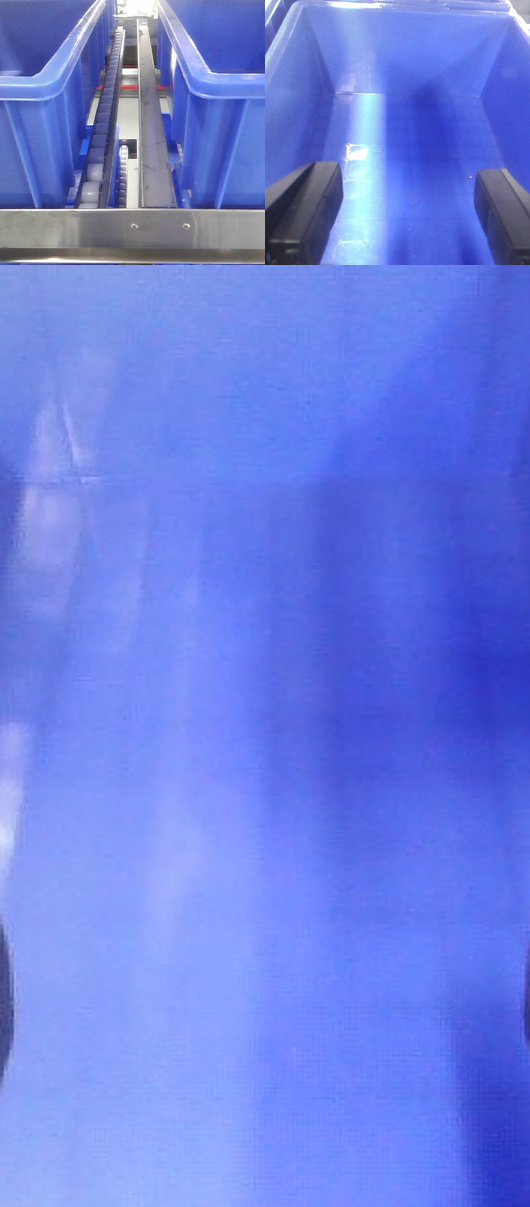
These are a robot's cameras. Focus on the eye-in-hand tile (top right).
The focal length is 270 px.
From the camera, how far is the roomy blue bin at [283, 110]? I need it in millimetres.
I'd say 313 mm.
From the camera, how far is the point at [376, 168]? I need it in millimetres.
I'd say 410 mm.
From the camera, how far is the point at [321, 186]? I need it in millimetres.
I'd say 100 mm.
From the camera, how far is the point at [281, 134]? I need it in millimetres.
I'd say 311 mm.
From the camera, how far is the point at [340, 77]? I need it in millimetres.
I'd say 488 mm.
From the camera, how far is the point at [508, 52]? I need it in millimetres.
I'd say 421 mm.
